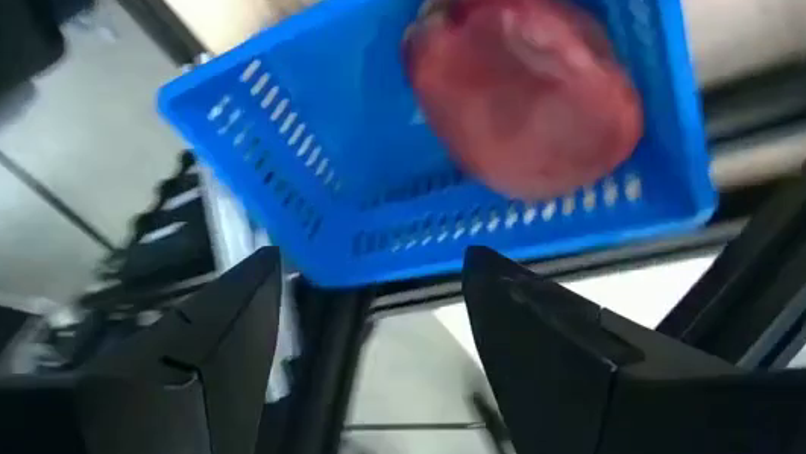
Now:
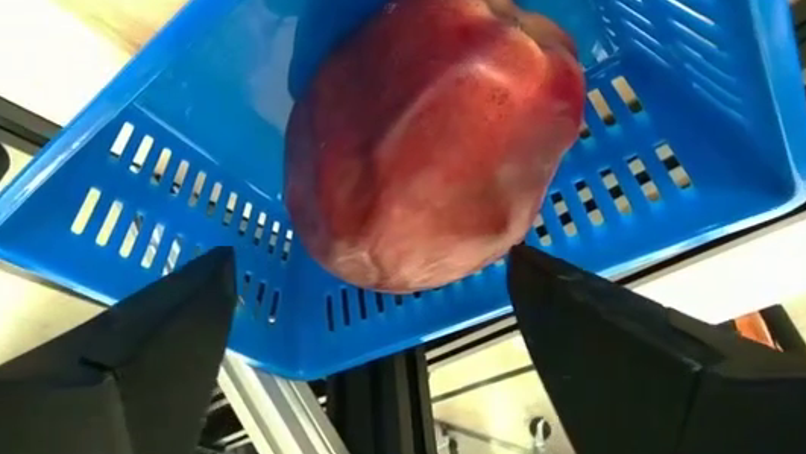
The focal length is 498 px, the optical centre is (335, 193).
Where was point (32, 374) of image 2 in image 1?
on the gripper
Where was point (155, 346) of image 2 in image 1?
on the gripper
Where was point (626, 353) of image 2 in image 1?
on the gripper
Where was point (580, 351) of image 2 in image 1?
on the gripper
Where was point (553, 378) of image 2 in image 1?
on the gripper
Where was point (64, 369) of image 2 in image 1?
on the gripper
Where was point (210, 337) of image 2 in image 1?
on the gripper
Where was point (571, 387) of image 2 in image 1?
on the gripper
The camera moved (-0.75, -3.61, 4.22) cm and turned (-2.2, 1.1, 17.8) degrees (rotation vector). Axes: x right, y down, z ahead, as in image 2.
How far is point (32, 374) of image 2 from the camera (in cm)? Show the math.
In image 1: it moves with the camera, so can't triangulate
Depth by eye ≈ 5.8 cm
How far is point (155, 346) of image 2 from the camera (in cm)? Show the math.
In image 1: it moves with the camera, so can't triangulate
Depth by eye ≈ 6.9 cm
